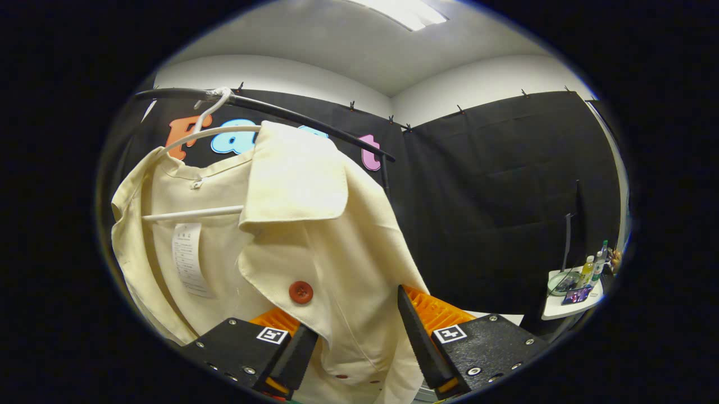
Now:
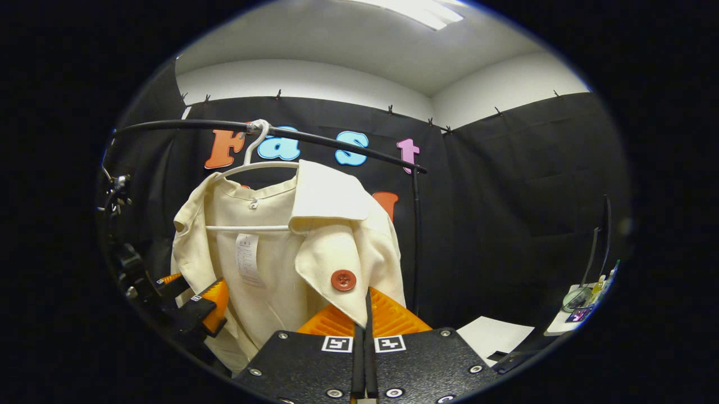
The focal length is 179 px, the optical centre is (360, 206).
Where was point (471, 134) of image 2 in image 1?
[431, 131]
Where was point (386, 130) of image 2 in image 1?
[346, 125]
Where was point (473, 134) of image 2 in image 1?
[433, 132]
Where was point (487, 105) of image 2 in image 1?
[449, 104]
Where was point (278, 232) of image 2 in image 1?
[225, 215]
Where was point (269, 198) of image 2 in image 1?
[217, 175]
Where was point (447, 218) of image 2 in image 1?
[408, 214]
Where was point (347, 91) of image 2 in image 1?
[309, 88]
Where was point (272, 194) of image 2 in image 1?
[221, 170]
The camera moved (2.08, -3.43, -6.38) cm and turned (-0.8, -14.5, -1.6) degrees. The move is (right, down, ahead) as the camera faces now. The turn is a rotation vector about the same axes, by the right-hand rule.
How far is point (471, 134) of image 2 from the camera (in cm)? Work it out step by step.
Match in image 1: (431, 131)
Lens distortion: too large to triangulate
Depth ≈ 117.4 cm
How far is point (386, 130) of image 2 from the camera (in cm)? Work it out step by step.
Match in image 1: (346, 125)
Lens distortion: too large to triangulate
Depth ≈ 114.8 cm
